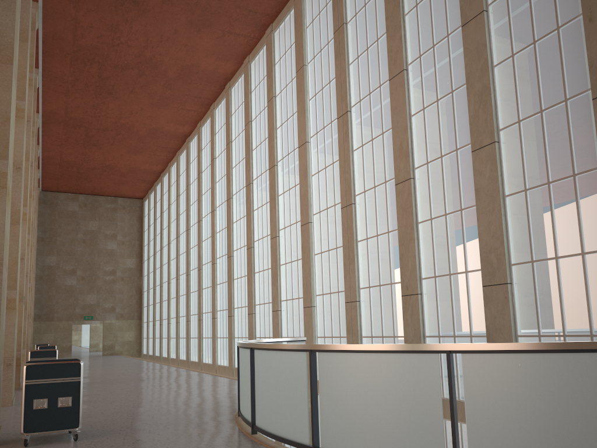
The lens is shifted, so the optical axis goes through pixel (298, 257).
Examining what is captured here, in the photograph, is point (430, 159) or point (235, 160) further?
point (235, 160)

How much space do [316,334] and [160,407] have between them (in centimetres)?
804

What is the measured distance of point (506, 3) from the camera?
12719 mm

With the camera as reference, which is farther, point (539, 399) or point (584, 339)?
point (584, 339)

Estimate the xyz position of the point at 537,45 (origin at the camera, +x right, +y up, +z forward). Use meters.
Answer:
(5.51, 4.88, 11.87)

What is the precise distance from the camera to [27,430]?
9.63m

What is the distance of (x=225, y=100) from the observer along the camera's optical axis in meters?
32.3

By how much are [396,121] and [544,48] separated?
5.29m

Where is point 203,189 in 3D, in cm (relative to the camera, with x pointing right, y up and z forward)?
(-680, 484, 3678)

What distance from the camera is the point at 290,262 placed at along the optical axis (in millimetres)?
23324

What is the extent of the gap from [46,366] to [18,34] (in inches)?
306

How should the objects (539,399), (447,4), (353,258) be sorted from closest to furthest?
(539,399)
(447,4)
(353,258)

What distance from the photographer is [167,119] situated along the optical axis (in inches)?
1462

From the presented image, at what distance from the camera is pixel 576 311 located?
1077 cm

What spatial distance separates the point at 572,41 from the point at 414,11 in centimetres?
617

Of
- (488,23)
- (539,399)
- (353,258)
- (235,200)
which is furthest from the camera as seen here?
(235,200)

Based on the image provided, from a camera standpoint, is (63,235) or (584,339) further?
(63,235)

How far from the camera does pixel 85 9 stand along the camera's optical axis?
24378mm

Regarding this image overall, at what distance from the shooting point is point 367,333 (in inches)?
695

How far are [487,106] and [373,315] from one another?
758 centimetres

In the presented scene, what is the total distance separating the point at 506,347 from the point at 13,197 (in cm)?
1575

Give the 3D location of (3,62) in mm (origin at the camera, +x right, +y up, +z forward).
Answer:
(-6136, 4053, 10720)

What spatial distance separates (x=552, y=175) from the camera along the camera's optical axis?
1141cm
